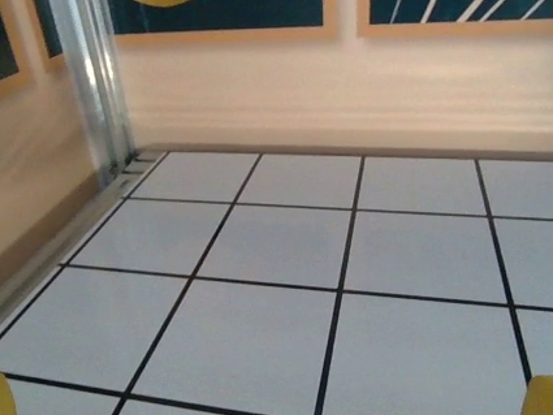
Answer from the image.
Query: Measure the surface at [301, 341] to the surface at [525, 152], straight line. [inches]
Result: 12.8 inches
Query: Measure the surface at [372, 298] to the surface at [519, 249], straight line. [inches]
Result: 4.5 inches
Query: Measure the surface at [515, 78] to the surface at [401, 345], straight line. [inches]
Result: 11.8 inches
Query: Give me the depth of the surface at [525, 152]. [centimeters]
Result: 49.1 centimeters
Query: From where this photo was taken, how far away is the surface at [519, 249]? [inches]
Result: 13.8 inches
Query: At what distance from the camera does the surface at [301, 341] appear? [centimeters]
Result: 28.9 centimeters
